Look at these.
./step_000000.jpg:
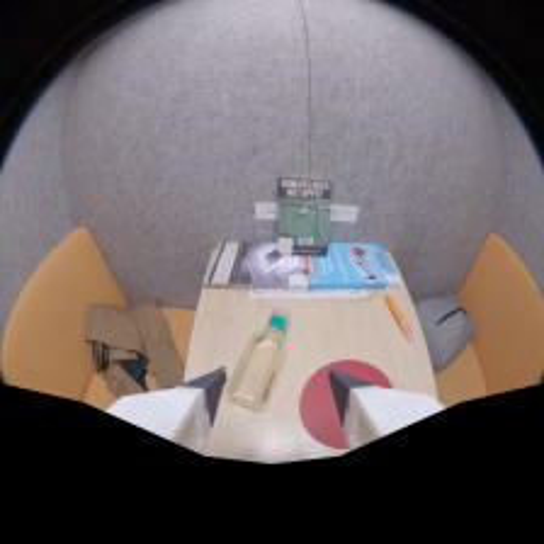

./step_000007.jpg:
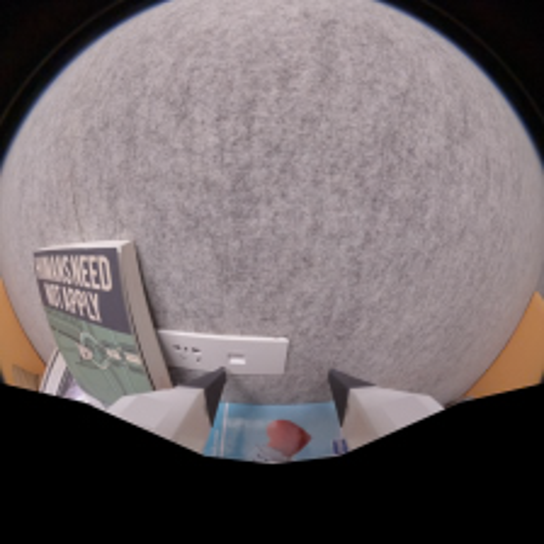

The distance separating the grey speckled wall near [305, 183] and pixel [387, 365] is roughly eighteen centimetres.
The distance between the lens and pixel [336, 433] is seventeen centimetres.
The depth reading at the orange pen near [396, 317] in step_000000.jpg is forty-two centimetres.
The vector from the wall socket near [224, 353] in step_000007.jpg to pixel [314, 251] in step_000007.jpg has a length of ten centimetres.
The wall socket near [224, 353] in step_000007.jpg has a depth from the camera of fifteen centimetres.
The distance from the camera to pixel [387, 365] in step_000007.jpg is seventeen centimetres.
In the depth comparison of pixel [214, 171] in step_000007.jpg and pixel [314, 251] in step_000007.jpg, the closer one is pixel [214, 171] in step_000007.jpg.
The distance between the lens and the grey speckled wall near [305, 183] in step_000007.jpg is nine centimetres.
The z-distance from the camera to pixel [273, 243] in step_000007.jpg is ten centimetres.
